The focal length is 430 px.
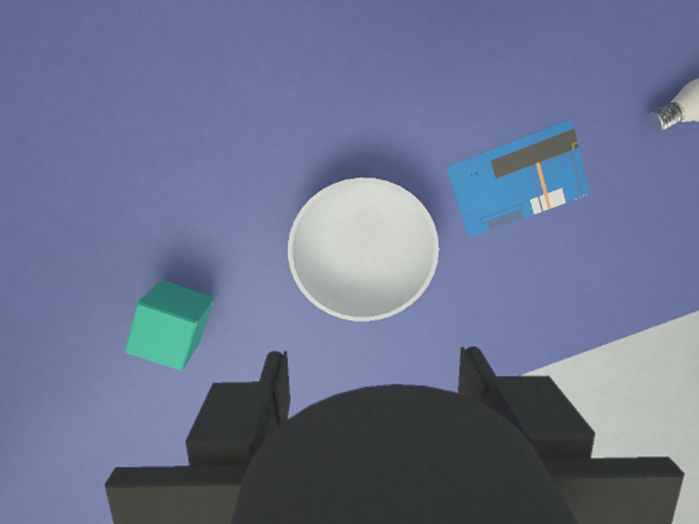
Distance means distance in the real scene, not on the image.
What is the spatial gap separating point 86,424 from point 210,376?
0.120 metres

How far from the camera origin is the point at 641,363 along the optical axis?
1.186m

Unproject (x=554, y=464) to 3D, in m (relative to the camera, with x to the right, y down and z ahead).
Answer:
(0.048, 0.047, 0.103)

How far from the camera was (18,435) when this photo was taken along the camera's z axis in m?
0.362

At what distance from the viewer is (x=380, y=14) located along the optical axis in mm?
258

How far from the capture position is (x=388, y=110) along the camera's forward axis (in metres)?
0.277

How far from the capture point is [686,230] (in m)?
0.307

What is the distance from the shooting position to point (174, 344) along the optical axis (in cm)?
28.8

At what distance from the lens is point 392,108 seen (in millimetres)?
277

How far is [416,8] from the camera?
257mm

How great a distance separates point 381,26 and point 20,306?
33.5 cm

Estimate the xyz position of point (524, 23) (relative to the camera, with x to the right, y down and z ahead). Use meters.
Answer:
(0.108, -0.148, 0.261)
